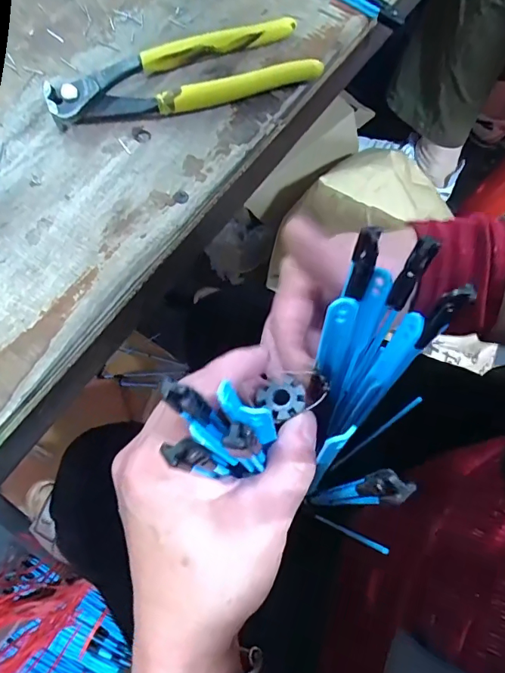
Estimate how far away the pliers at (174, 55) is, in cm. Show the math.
Edge pixels: (58, 126), (322, 61)
True span across the view ≈ 16.9 cm
Span in pixels = √((322 − 58)² + (126 − 61)²) = 272 px
Focal length ≈ 460 px
Distance = focal length × true span / span in pixels = 460 × 16.9 / 272 = 28.6 cm
